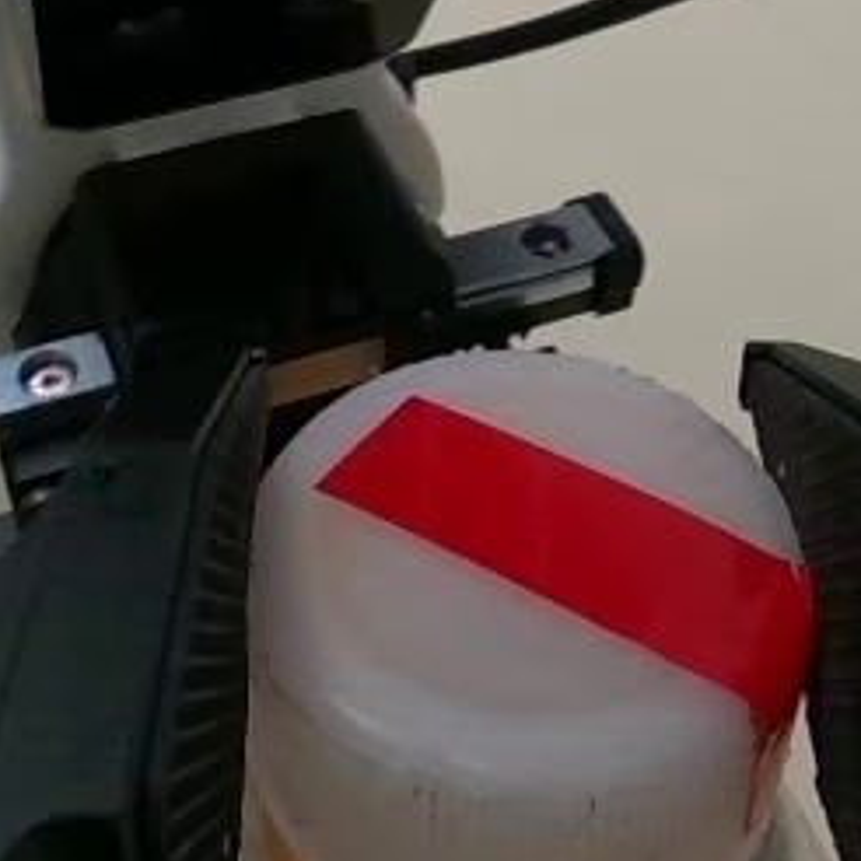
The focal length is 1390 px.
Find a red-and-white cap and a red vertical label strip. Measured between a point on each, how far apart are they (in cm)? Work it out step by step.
Red-and-white cap: pixel (537, 593), depth ≈ 8.5 cm
Red vertical label strip: pixel (645, 572), depth ≈ 8.5 cm
Difference in the image plane ≈ 0.7 cm
Depth difference = 8.5 - 8.5 = 0.0 cm
Total distance = √(difference in the image plane² + depth difference²) = √(0.7² + 0.0²) = 0.7 cm
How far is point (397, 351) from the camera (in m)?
0.16
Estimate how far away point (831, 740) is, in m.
0.09
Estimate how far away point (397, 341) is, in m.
0.15
